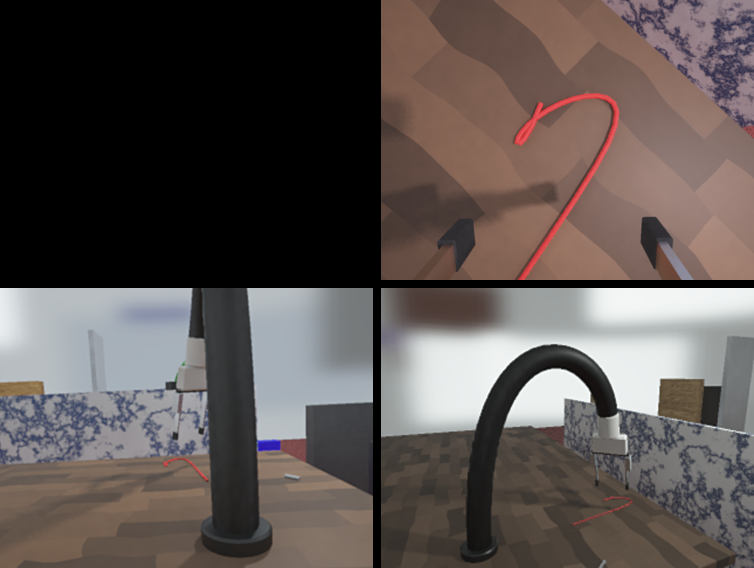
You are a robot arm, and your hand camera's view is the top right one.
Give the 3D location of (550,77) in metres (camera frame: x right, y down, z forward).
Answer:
(-0.016, -0.058, 0.213)

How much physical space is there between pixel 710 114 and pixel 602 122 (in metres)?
0.103

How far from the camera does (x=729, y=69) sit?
0.571 meters

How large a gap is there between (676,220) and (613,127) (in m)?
0.103

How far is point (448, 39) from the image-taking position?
0.703ft

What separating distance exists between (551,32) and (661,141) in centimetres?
14.7

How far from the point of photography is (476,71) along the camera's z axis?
212 millimetres

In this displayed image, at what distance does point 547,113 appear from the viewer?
0.210 metres

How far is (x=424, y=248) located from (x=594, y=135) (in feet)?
0.594

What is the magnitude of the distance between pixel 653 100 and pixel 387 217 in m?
0.263

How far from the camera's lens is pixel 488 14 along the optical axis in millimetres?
217

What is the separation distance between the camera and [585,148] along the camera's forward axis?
0.208m

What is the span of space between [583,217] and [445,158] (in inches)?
5.38

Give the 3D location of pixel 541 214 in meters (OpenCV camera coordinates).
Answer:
(-0.024, 0.067, 0.202)

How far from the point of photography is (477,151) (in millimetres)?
206

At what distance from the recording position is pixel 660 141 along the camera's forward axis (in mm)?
209

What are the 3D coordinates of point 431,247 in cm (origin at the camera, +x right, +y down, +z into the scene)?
(-11.9, 9.5, 19.8)

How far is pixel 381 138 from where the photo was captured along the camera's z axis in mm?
205
